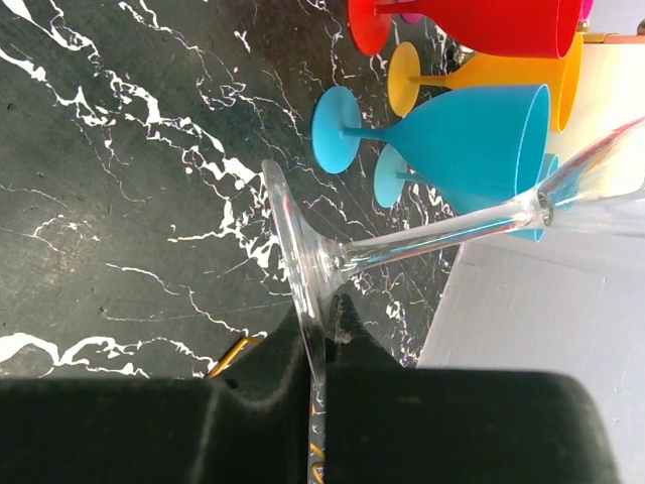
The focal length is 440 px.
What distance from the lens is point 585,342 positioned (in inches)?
25.01

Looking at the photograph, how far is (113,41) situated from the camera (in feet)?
0.715

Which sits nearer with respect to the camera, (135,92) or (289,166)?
(135,92)

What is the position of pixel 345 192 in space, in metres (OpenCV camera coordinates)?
(0.022, -0.048, 0.418)

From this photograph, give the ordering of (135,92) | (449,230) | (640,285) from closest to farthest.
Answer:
(449,230) < (135,92) < (640,285)

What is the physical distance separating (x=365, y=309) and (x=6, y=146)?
38.5cm

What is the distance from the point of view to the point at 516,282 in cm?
71.5

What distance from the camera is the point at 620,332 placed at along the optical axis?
621 mm

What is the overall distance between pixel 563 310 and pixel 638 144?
24.47 inches

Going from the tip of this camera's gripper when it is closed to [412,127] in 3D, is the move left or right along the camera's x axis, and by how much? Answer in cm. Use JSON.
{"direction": "right", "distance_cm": 6.5}

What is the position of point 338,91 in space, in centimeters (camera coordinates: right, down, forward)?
(1.4, -12.8, 37.2)

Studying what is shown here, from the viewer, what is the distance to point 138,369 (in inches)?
10.57

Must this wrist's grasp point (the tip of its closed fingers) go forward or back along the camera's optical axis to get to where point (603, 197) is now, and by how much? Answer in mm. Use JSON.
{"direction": "back", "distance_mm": 19}

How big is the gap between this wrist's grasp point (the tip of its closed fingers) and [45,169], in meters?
0.148

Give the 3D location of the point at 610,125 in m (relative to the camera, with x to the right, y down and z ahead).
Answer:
(0.311, -0.126, 0.452)

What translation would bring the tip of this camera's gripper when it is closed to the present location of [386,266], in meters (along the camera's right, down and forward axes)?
(0.078, 0.011, 0.380)

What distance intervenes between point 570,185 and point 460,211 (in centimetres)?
20.4

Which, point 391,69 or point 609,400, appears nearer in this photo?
point 391,69

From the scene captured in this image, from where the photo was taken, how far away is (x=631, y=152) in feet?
0.428

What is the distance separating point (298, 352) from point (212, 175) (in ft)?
0.703

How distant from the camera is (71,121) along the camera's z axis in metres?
0.210

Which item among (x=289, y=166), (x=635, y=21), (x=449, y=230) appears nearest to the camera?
(x=449, y=230)

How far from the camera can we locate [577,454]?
0.029 metres

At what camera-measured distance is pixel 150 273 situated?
262 millimetres

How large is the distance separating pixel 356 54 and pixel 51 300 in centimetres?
30.3

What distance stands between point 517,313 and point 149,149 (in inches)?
24.85

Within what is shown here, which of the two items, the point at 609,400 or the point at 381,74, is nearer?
the point at 381,74
